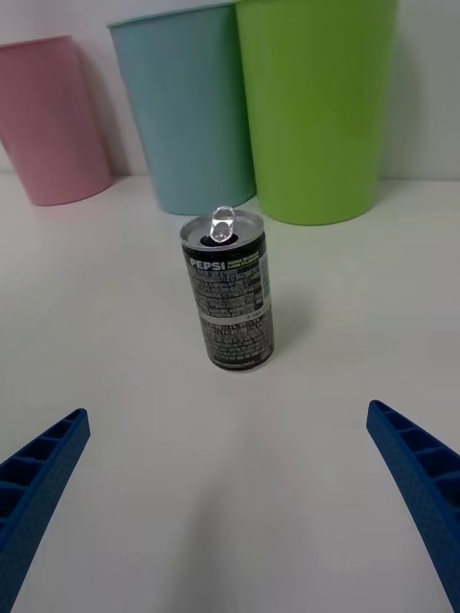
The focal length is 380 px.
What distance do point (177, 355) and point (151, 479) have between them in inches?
3.95

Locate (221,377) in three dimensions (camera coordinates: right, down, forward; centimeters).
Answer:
(-0.3, 4.9, 26.9)

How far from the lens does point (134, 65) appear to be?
0.414 metres

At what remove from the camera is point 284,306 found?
325mm

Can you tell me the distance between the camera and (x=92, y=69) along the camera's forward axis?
0.611 meters

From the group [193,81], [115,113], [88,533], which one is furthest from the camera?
[115,113]

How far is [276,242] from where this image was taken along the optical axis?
1.374ft

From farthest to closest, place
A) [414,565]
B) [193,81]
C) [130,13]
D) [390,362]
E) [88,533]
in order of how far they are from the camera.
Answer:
[130,13] > [193,81] > [390,362] > [88,533] > [414,565]

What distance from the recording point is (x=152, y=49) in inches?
15.51

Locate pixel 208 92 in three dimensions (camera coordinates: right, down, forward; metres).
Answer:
(-0.020, -0.246, 0.422)

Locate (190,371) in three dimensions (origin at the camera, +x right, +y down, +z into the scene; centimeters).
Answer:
(-2.6, 4.6, 27.9)

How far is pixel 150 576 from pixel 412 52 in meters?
0.551

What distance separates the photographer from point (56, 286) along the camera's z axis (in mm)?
408

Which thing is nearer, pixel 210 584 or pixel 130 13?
pixel 210 584

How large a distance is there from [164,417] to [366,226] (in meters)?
0.308

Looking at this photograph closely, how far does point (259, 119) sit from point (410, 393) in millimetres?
317

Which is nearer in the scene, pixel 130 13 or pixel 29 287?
pixel 29 287

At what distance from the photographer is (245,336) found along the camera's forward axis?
9.92 inches

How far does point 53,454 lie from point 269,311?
0.172m

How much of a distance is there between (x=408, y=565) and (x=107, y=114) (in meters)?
0.722

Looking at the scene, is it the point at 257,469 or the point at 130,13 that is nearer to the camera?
the point at 257,469

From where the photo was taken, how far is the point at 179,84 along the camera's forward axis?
0.413m

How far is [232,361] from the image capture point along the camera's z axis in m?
0.265
